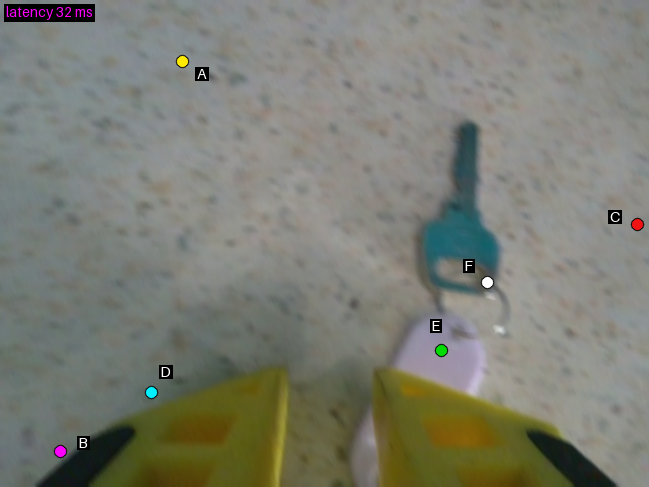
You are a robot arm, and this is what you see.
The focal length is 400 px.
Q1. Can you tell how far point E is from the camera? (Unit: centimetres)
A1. 10.1

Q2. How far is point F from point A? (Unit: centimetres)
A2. 10.4

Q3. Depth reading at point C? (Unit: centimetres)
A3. 12.5

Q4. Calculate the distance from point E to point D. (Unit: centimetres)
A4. 7.1

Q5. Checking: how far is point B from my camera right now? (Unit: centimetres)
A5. 8.4

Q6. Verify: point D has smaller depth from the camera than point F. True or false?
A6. true

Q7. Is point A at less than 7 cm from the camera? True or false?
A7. false

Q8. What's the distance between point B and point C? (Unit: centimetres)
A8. 17.0

